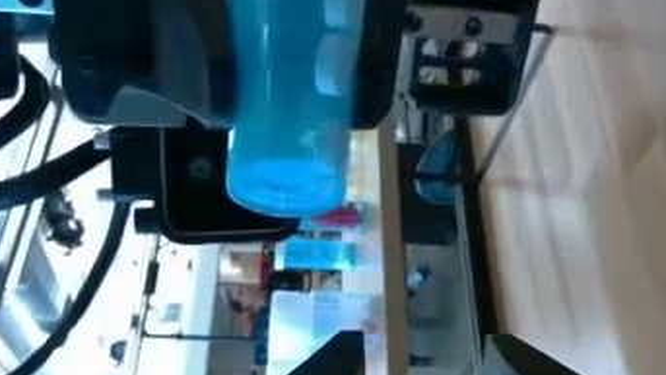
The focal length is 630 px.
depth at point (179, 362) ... 413.3 centimetres.
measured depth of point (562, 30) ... 48.9 centimetres.
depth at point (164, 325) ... 416.6 centimetres.
